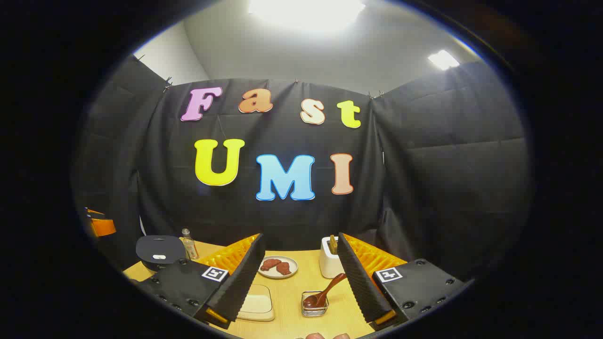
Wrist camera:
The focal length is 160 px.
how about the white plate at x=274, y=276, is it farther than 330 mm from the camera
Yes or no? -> Yes.
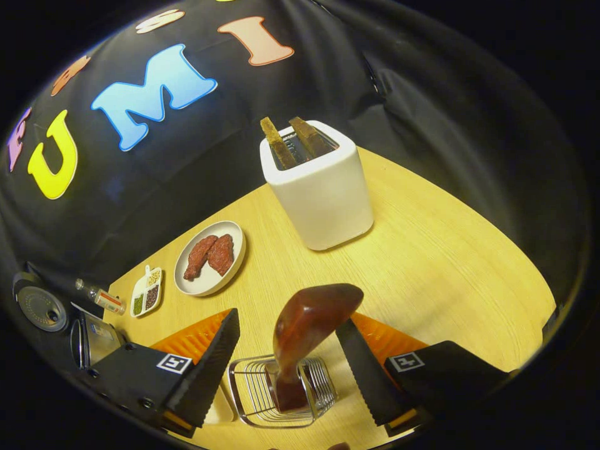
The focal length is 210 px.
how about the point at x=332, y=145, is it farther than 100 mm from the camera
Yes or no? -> Yes.
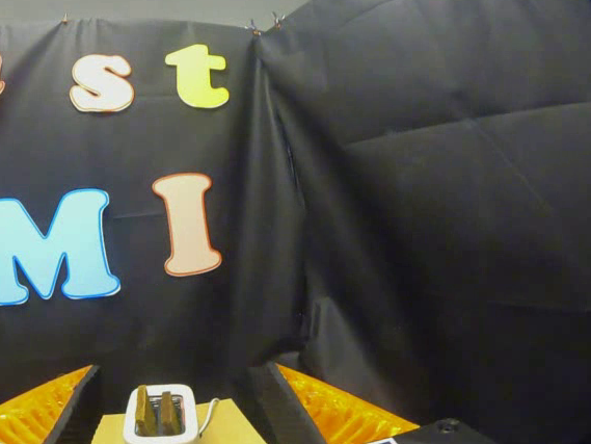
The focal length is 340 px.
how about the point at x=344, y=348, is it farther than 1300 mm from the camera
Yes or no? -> No.
